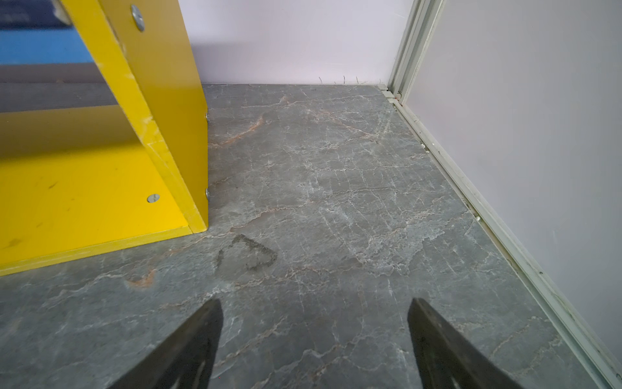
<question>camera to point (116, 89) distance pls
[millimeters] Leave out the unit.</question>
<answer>102</answer>
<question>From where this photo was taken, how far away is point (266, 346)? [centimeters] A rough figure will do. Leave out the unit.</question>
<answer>15</answer>
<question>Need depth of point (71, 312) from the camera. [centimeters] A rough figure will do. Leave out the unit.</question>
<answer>15</answer>
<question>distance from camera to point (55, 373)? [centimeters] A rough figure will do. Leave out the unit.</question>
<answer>13</answer>
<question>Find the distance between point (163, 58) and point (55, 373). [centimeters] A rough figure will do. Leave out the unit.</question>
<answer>19</answer>
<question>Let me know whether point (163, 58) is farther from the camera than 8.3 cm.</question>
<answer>Yes</answer>
